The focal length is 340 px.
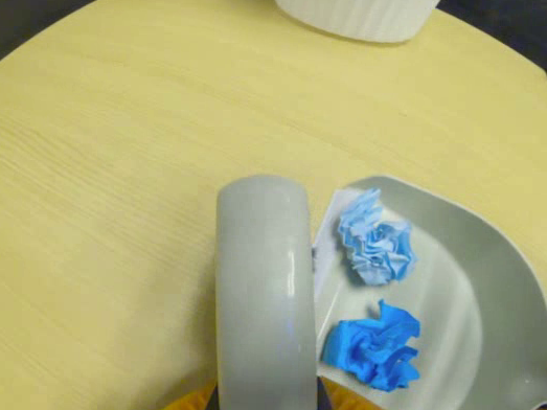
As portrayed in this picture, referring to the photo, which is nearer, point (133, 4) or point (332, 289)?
point (332, 289)

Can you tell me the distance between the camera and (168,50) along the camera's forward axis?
31.1 cm

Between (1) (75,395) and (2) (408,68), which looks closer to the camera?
(1) (75,395)

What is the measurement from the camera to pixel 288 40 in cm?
34.9

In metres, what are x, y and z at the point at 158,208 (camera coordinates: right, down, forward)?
(-0.080, 0.002, 0.221)

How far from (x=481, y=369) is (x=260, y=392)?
18.5 cm

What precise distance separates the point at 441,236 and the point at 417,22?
13.10 inches

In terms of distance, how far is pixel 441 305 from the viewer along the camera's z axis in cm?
20.4

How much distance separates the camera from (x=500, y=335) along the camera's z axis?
184mm

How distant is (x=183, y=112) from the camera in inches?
10.52

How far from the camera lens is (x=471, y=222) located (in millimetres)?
201

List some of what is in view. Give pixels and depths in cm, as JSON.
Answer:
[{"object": "broom", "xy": [265, 299], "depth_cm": 11.7}]

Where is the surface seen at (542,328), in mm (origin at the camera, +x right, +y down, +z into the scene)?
(187, 89, 157)

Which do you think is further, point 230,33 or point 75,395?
point 230,33

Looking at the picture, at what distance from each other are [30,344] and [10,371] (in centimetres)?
3.1

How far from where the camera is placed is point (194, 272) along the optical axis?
20.3 cm

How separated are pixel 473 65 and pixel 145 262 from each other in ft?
1.76

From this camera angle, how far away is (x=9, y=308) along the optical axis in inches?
6.51
